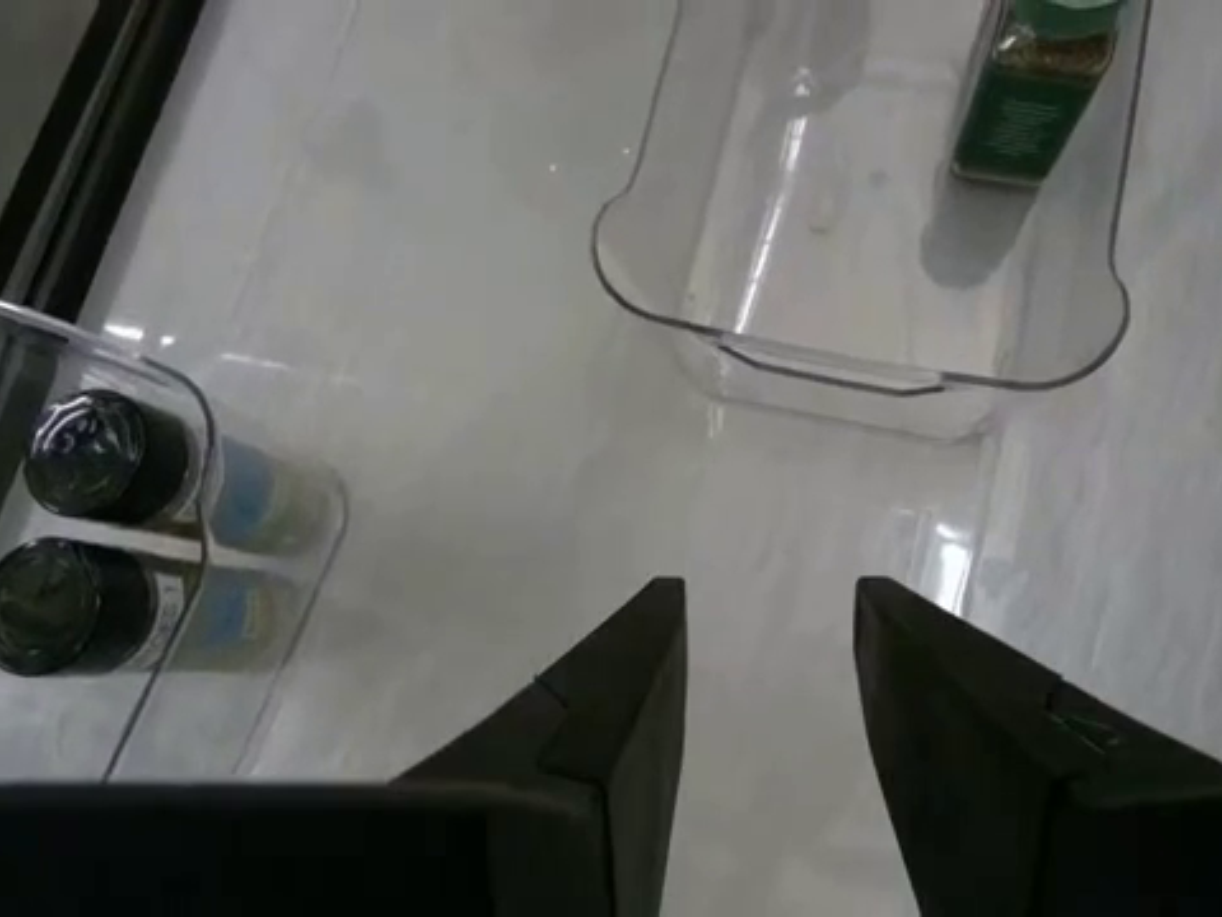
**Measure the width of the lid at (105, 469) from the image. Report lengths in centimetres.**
5.0 centimetres, roughly.

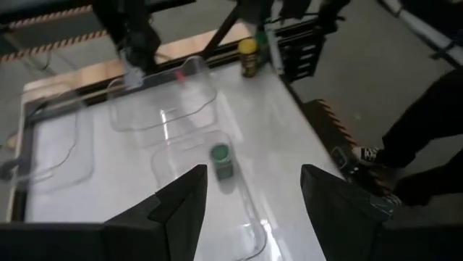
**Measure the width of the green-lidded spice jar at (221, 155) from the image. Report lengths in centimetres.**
3.7 centimetres, roughly.

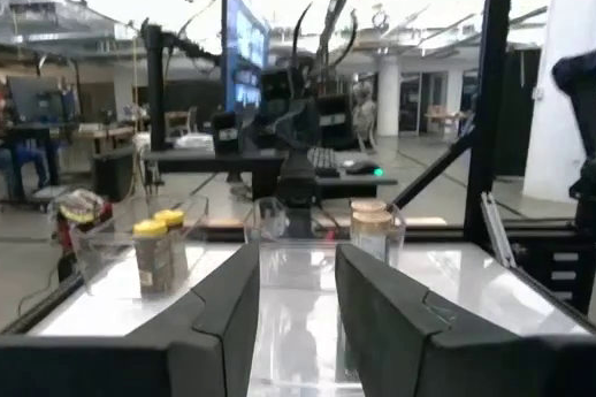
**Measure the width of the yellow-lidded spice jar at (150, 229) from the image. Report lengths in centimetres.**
5.0 centimetres, roughly.

